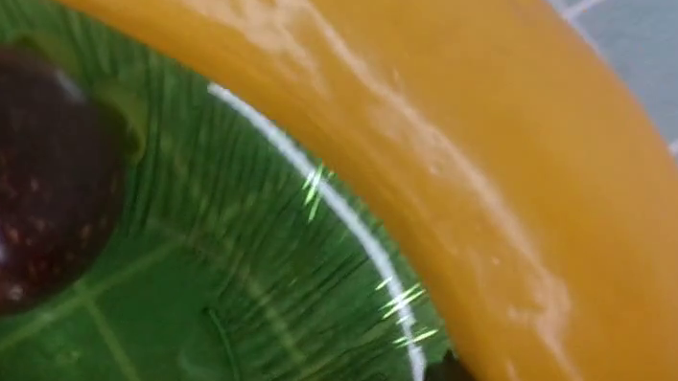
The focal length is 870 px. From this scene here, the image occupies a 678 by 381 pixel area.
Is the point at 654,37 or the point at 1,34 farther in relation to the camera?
the point at 654,37

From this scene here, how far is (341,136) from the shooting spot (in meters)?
0.083

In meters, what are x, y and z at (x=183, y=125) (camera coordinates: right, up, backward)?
(-0.041, 0.017, -0.230)

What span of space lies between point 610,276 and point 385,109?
2.6 centimetres

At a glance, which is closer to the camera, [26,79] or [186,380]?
[26,79]

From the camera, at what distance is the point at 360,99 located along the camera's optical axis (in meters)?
0.080

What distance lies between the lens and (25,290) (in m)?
0.184

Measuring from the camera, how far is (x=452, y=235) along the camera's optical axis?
0.084 meters

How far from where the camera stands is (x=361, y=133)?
8.2 centimetres

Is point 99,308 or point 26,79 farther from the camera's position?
point 99,308

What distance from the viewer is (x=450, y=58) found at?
80 millimetres

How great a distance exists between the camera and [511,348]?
8.7cm

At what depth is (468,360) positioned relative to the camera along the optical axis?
0.093m

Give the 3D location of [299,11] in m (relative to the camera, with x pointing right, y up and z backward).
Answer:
(-0.004, 0.016, -0.078)

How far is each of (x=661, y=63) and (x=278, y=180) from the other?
128 millimetres

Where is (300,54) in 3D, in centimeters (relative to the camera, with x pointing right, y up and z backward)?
(-0.3, 1.2, -7.9)

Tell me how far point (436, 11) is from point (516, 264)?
0.025 meters

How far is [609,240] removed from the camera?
0.271ft

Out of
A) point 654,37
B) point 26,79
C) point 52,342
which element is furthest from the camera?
point 654,37

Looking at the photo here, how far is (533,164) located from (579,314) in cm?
1.5

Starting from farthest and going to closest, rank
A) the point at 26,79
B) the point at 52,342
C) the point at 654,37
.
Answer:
the point at 654,37, the point at 52,342, the point at 26,79
